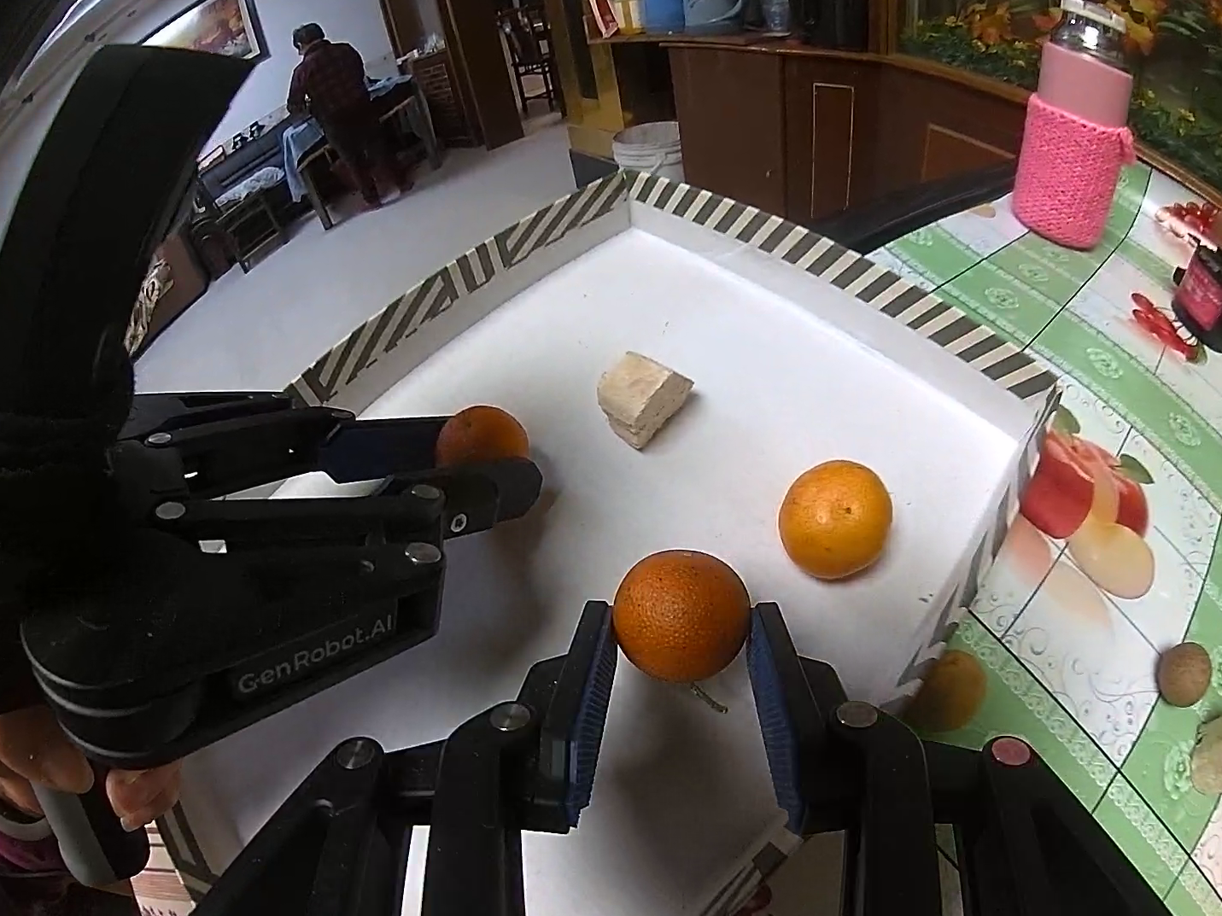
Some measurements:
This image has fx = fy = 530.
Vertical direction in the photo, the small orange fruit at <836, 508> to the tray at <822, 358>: up.
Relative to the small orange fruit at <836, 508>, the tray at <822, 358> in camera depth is farther.
